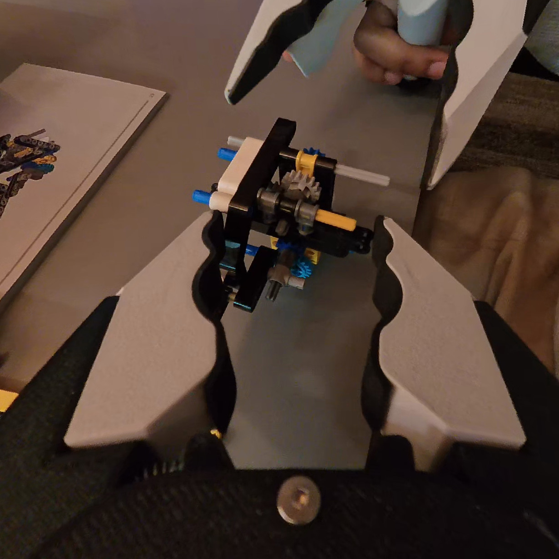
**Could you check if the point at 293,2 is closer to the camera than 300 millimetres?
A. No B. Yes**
B

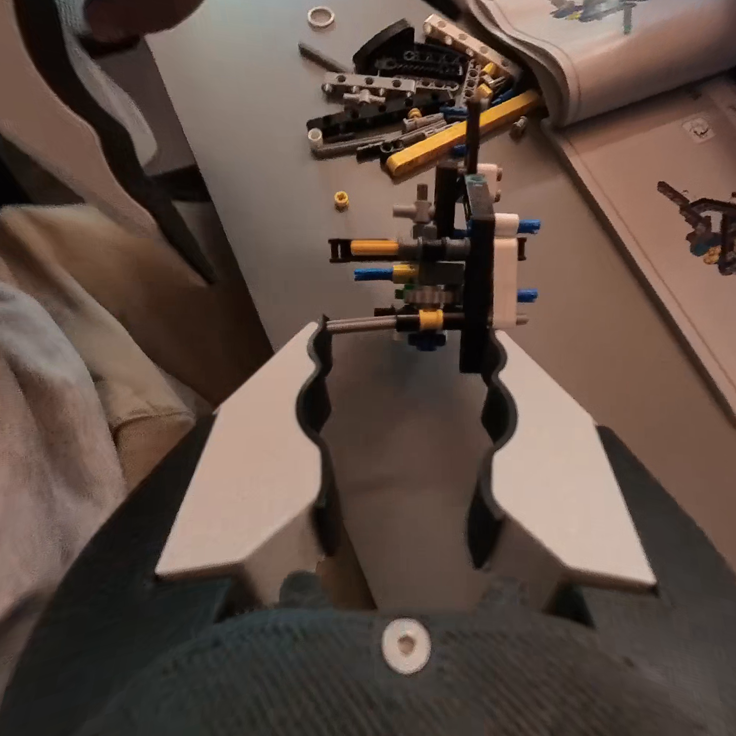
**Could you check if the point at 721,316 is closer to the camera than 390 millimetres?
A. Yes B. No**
A

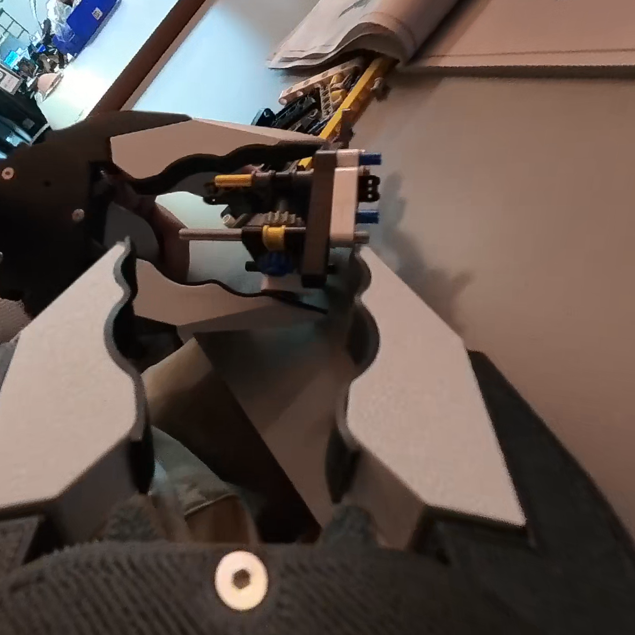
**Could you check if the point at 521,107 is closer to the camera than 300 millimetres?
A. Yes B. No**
A

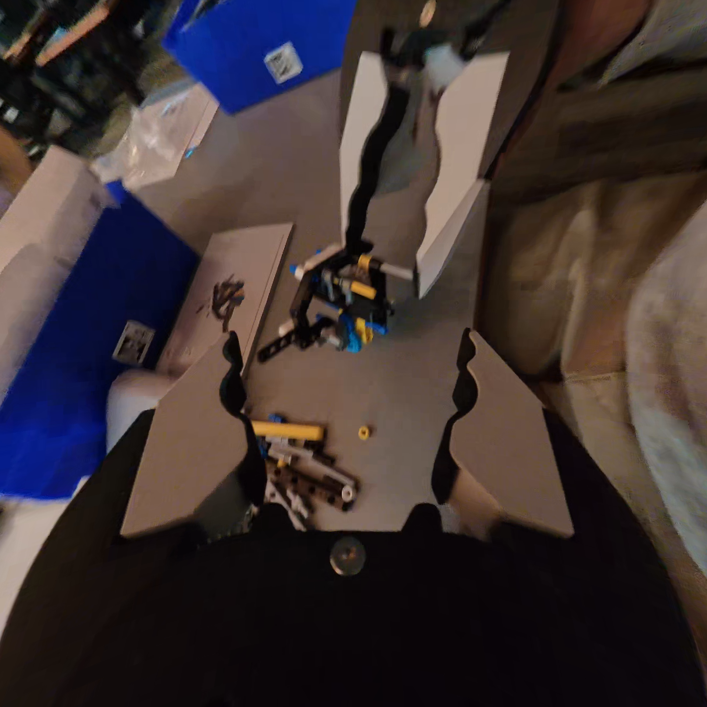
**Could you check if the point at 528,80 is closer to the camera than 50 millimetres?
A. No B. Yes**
A

